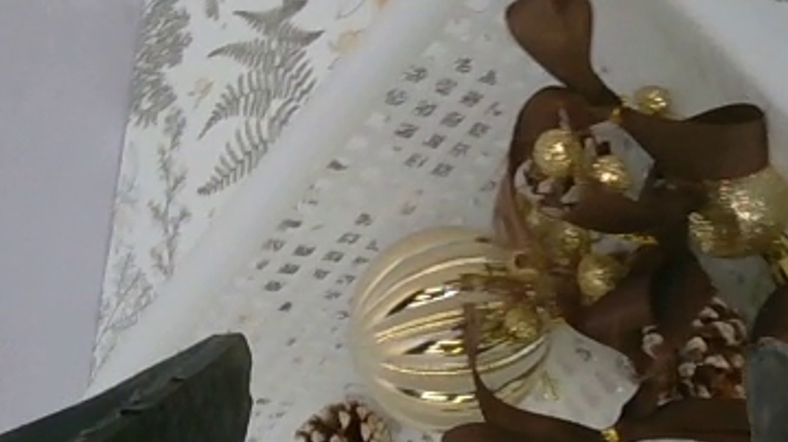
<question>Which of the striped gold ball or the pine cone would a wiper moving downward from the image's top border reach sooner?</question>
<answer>the striped gold ball</answer>
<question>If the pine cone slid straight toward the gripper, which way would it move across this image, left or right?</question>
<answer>right</answer>
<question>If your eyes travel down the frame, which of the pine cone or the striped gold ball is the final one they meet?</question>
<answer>the pine cone</answer>
